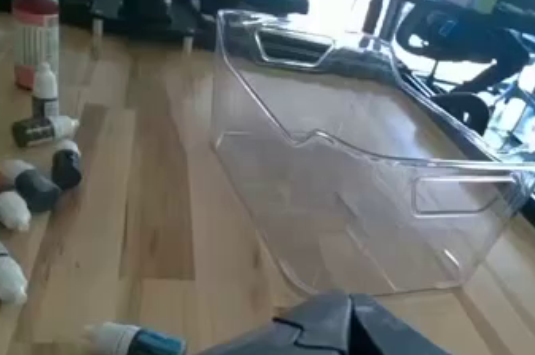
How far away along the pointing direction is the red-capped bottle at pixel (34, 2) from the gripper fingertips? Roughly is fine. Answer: 35 cm
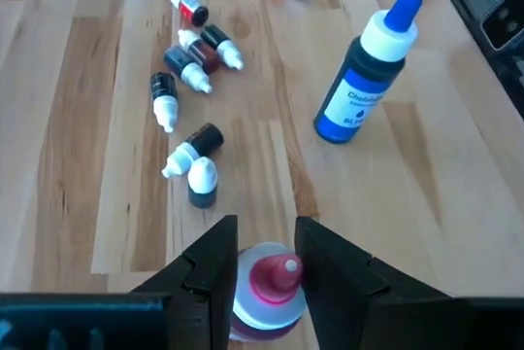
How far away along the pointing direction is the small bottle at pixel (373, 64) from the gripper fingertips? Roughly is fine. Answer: 10 cm
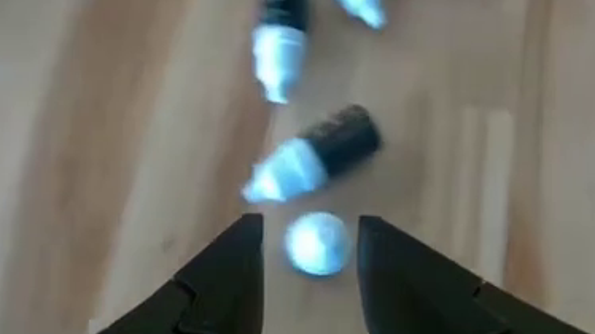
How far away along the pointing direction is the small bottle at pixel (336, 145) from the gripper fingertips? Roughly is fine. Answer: 7 cm
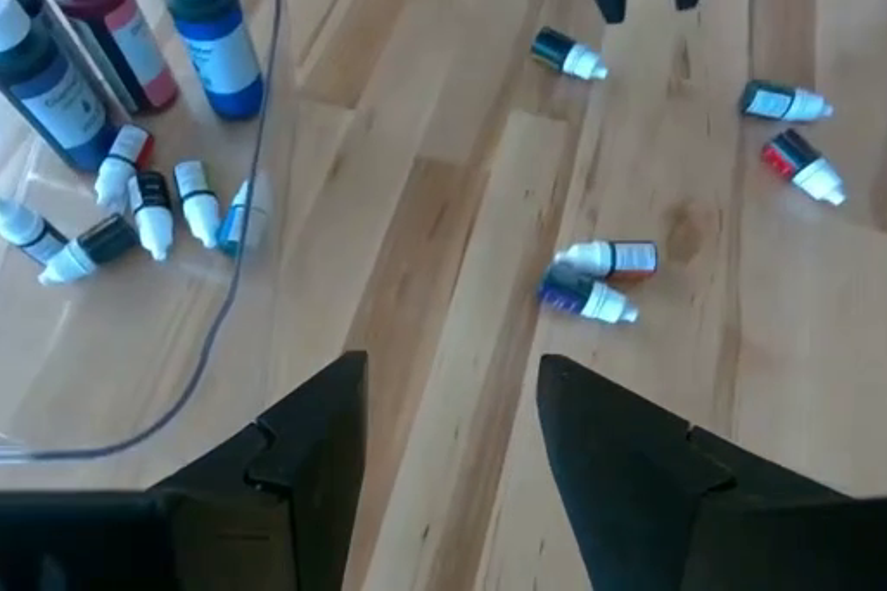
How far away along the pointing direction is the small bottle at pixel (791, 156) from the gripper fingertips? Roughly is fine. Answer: 22 cm
